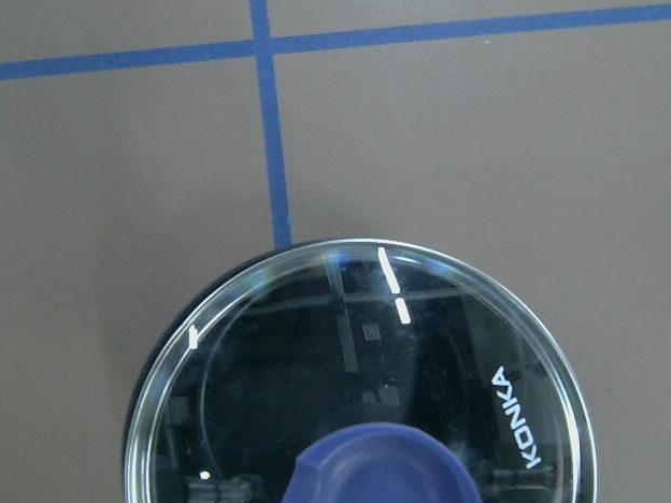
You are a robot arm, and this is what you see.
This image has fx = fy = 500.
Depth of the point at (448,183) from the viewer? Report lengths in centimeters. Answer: 29.4
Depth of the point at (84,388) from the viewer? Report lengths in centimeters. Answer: 28.0
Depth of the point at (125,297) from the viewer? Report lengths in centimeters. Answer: 28.3
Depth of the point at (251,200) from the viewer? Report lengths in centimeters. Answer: 28.9
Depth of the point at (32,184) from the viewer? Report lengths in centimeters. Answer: 28.4
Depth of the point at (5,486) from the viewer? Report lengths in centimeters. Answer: 27.6
